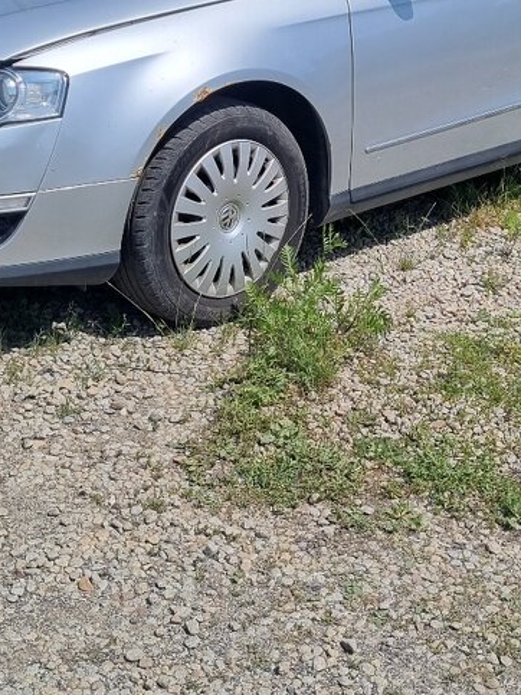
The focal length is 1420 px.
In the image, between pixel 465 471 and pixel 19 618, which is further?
pixel 465 471

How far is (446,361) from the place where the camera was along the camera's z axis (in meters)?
4.42

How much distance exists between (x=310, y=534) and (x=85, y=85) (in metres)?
1.41

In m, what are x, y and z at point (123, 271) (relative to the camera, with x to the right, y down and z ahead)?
(-0.41, -0.23, 4.28)

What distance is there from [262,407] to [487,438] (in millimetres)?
637

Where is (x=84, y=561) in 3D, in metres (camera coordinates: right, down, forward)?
(-0.41, 0.49, 3.41)

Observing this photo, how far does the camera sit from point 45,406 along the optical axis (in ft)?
13.3

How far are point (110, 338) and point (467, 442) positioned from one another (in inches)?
46.1

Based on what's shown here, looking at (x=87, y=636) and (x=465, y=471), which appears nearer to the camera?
(x=87, y=636)

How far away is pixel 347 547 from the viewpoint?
3.50m

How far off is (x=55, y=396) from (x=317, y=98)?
1.29m

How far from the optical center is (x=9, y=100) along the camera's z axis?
3.94 metres

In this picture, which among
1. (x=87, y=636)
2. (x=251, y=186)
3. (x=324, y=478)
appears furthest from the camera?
(x=251, y=186)

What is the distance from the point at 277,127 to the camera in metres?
4.46

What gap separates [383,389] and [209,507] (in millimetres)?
822

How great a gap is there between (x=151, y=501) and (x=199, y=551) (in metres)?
0.24

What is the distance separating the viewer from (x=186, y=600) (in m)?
3.29

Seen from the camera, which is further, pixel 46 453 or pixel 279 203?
pixel 279 203

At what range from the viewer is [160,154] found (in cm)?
419

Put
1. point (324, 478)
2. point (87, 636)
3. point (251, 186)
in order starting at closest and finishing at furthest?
point (87, 636)
point (324, 478)
point (251, 186)

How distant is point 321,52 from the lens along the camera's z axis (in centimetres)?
450

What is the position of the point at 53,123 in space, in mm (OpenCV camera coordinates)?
(-577, -628, 3954)

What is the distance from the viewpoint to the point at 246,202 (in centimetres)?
446
